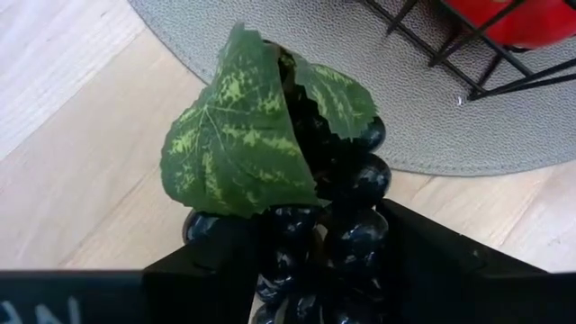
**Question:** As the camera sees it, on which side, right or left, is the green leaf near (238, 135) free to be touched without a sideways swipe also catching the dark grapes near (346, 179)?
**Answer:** left

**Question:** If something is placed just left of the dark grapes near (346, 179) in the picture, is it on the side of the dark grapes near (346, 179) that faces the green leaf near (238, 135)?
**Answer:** yes

